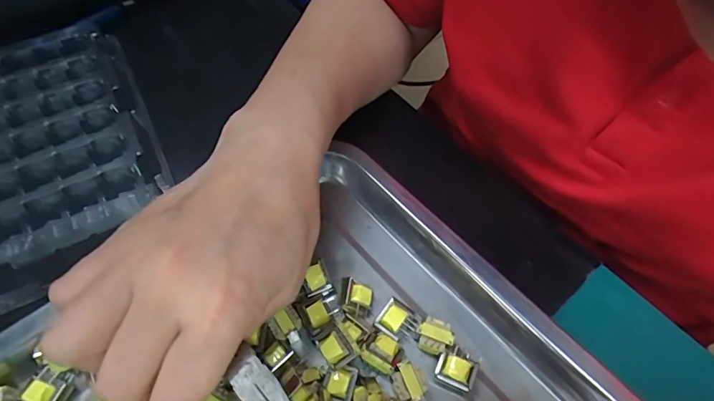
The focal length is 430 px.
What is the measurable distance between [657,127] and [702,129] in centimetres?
1.9

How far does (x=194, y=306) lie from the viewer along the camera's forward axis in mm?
155

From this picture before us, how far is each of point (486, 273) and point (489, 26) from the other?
0.479ft

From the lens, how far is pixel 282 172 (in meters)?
0.198

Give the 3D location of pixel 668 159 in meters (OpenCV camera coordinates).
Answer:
(0.164, -0.022, 0.228)

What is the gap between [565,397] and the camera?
221mm

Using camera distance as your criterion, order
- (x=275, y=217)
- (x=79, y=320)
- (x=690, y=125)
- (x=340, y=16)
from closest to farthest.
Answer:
(x=79, y=320) < (x=275, y=217) < (x=690, y=125) < (x=340, y=16)

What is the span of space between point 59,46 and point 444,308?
13.13 inches

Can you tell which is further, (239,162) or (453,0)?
(453,0)

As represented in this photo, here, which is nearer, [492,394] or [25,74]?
[492,394]

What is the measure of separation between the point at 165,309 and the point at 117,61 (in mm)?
267

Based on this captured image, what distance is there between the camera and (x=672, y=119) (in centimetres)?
22.3

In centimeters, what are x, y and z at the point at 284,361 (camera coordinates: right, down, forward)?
(-3.7, 8.3, 22.1)

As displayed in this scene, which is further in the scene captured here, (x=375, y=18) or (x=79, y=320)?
(x=375, y=18)

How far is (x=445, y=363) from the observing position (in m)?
0.225

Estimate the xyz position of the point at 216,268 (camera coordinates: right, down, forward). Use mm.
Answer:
(-52, 25, 160)

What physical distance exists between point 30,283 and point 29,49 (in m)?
0.183

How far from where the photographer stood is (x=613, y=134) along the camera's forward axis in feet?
0.801

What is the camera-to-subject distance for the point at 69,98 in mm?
313

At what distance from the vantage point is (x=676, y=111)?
8.67 inches

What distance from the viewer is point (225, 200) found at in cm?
18.3

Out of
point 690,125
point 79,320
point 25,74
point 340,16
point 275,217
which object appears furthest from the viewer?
point 25,74

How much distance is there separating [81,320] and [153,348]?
2.6 cm
